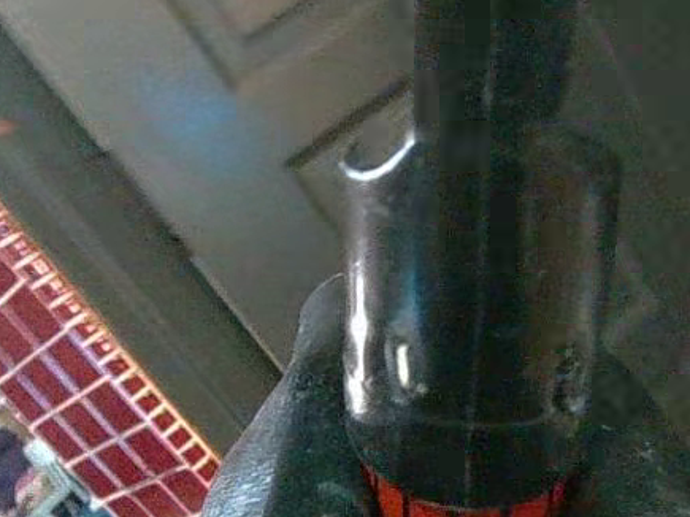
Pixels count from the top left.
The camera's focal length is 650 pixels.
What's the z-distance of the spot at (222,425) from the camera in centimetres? 57.4
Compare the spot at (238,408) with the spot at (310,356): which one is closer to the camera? spot at (310,356)
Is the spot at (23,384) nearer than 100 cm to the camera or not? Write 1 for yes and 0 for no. 1
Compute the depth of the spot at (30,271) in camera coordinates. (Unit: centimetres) 55.4
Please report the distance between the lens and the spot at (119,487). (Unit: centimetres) 61.5
